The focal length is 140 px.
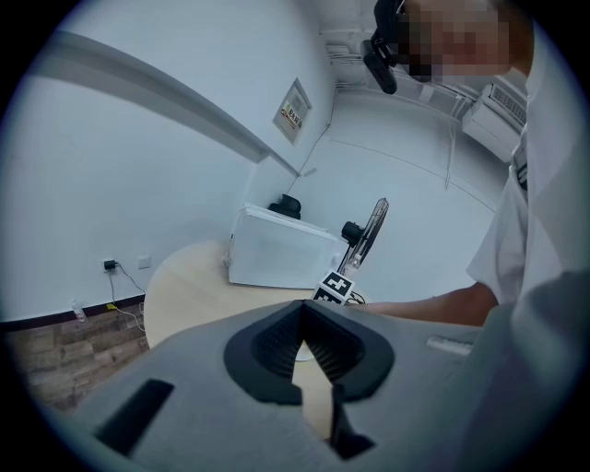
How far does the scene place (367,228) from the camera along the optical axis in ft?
3.866

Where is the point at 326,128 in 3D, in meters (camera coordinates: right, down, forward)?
(0.407, -1.509, 1.706)

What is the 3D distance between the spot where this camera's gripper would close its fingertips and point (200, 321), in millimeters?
330

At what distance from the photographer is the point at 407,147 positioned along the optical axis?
4.342 ft

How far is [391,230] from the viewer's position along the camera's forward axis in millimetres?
1449

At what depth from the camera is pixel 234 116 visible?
2.318 feet

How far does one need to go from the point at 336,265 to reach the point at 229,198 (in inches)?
42.47

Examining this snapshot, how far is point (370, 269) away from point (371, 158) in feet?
4.559

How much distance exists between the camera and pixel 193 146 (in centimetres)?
70.0

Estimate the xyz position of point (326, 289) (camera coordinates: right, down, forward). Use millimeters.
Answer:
(53, 104, 246)

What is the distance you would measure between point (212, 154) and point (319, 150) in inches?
55.65

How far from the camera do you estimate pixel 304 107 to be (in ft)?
4.092

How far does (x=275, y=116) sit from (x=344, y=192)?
1132 millimetres

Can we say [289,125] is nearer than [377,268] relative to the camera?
Yes

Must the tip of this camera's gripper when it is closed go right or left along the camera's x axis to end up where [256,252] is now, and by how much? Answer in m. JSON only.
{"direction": "left", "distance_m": 0.142}

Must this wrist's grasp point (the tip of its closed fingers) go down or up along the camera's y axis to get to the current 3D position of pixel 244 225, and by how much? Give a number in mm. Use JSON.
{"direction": "up", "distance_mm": 77}

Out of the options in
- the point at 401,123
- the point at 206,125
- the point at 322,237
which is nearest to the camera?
the point at 322,237

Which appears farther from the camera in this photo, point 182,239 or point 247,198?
point 247,198

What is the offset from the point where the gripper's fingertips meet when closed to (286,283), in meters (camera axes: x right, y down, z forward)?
(-0.056, 0.144, 0.416)

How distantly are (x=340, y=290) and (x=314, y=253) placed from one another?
291 millimetres

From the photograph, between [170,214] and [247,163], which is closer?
[170,214]

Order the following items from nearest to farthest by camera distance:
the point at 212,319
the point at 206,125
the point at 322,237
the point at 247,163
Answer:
the point at 212,319, the point at 322,237, the point at 206,125, the point at 247,163

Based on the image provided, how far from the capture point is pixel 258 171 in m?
1.267

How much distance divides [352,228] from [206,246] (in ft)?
3.678

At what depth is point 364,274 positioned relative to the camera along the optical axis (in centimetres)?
156.7

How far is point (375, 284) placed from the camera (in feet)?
4.979

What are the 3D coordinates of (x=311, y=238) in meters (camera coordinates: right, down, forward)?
(0.046, 0.019, 0.505)
